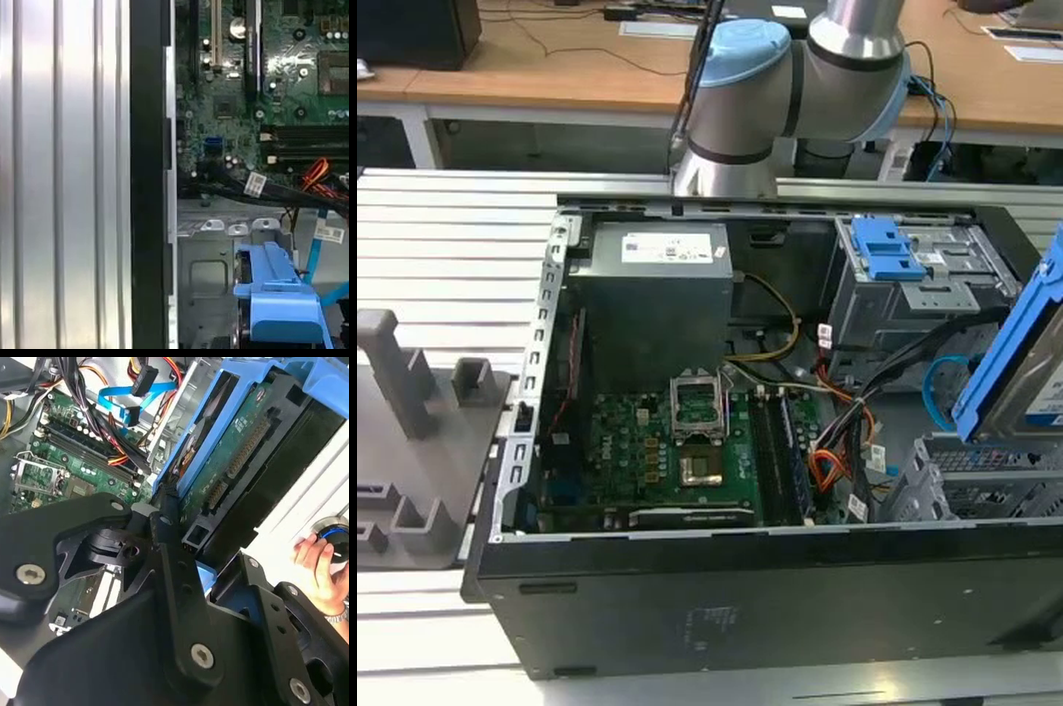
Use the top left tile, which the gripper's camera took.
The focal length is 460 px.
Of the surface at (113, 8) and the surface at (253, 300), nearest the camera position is the surface at (253, 300).
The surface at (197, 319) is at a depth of 44.2 cm.
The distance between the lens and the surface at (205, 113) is 43.4 cm.
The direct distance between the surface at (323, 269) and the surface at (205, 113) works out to 18.8 cm.
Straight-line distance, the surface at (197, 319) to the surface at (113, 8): 31.3 cm.
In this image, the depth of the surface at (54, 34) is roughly 47.6 cm.
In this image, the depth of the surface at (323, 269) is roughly 43.1 cm.
